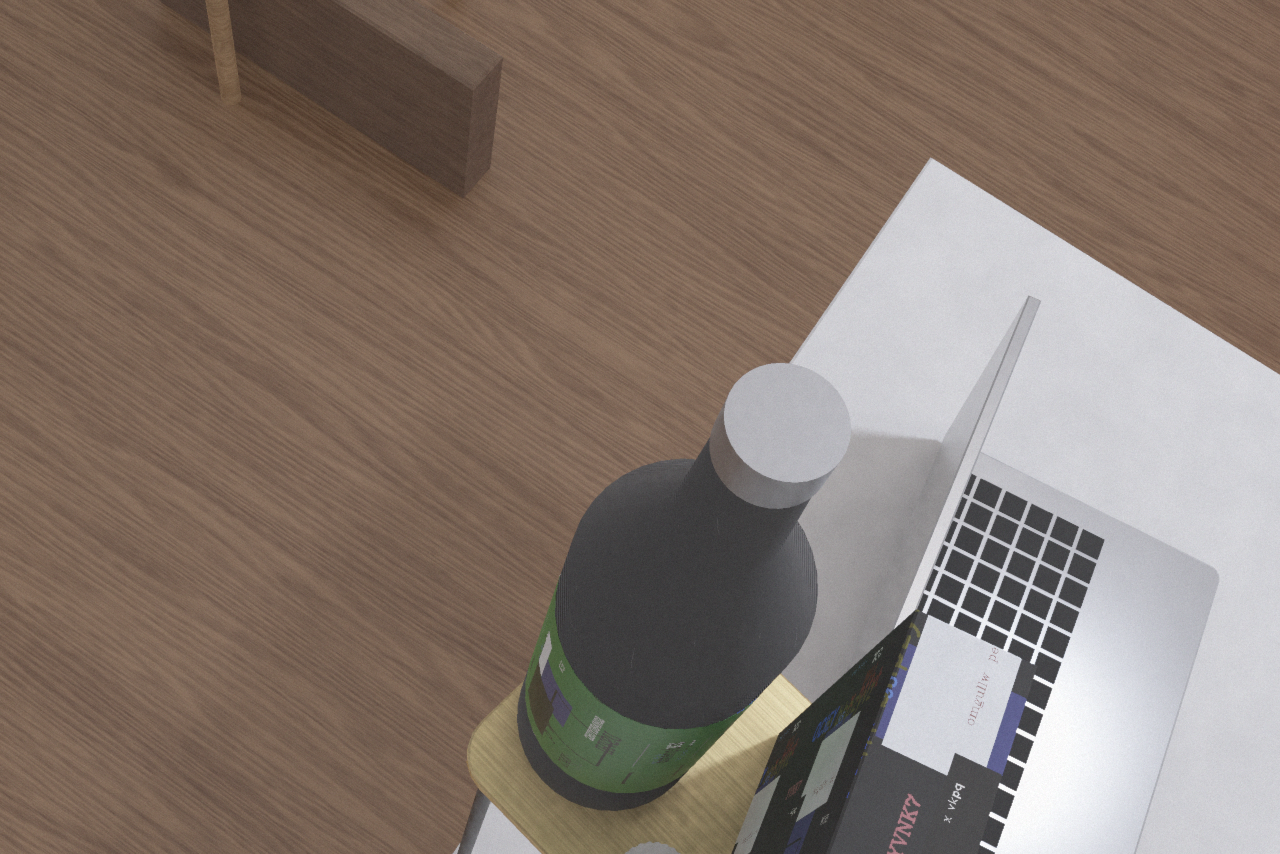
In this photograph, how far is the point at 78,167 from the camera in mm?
2076

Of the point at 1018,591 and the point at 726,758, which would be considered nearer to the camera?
the point at 726,758

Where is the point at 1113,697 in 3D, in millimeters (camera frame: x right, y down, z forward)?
(304, 174, 972)

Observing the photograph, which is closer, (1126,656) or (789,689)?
(789,689)

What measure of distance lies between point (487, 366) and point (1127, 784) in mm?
1253

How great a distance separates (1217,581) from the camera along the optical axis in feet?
3.338

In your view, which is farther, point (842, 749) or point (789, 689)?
point (789, 689)

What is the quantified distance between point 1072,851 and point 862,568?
216 mm

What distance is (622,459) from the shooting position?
79.84 inches

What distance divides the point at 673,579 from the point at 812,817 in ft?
0.381

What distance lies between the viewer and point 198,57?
7.142ft

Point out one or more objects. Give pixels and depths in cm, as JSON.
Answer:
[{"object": "bottle", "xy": [682, 597], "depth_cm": 40.9}]

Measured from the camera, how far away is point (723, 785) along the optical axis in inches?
24.25

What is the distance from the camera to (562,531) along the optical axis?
197.4 centimetres

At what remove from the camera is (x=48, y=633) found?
182.1 centimetres

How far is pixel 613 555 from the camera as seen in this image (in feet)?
1.396

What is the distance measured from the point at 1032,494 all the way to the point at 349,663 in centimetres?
107.4

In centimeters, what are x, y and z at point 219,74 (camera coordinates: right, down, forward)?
(-58.2, -48.8, 209.4)
